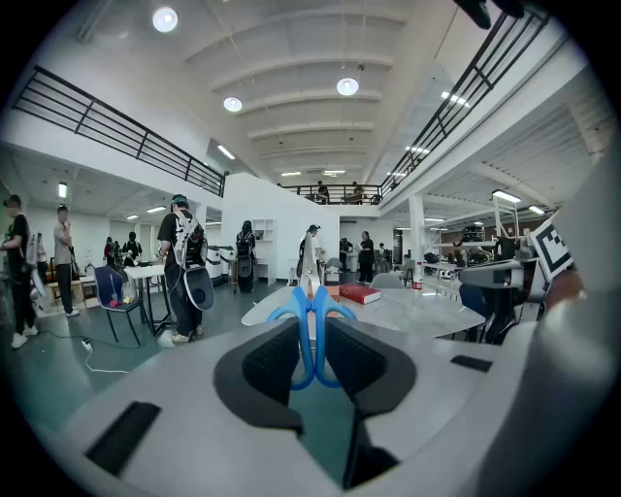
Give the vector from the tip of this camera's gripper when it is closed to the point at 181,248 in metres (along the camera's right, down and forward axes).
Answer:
(-1.218, -0.030, 1.001)

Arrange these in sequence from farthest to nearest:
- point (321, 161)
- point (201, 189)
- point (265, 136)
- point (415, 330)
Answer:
point (321, 161), point (265, 136), point (201, 189), point (415, 330)

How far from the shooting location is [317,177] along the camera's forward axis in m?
8.638

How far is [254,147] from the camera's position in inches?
253.27

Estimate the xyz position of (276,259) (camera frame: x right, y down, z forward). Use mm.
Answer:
(-1049, 394, 4304)

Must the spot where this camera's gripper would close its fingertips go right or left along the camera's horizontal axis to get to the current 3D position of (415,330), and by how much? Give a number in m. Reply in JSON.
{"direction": "right", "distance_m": 0.384}

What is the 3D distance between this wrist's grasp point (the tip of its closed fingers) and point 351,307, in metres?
0.709

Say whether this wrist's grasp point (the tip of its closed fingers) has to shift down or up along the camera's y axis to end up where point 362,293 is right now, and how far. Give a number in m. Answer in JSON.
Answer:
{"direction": "down", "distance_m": 0.222}

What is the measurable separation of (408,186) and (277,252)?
406.4cm

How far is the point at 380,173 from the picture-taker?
290.00 inches

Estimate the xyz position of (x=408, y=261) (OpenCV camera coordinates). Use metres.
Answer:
(2.269, 0.350, 3.016)

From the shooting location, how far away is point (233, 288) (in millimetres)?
3424

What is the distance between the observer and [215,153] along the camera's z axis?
534.5 cm

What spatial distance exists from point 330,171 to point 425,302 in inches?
346.51

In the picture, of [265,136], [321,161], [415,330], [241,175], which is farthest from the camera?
[321,161]

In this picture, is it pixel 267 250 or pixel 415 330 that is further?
pixel 267 250

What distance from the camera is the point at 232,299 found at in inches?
106.73

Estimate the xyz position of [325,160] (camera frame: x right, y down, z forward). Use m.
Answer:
(0.825, -4.903, 7.617)

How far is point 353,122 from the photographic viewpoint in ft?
16.413

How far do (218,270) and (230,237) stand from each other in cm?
127.1

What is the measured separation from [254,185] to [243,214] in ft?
3.295

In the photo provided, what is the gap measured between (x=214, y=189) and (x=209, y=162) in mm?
2049

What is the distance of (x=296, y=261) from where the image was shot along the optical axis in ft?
13.259

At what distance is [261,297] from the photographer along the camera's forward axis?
2.915 m

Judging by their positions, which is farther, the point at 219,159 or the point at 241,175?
the point at 219,159

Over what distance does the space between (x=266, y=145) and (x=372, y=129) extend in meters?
5.084

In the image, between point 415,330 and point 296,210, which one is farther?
point 296,210
